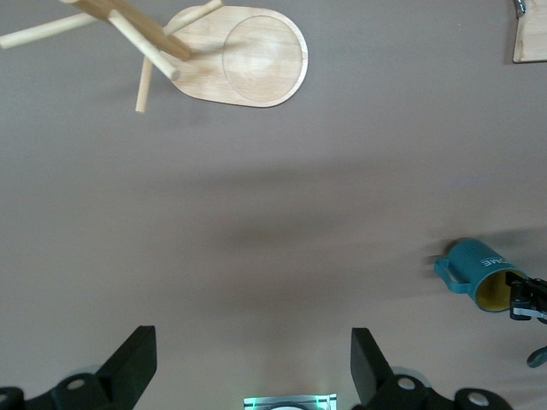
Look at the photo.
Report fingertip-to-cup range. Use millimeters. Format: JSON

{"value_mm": 434}

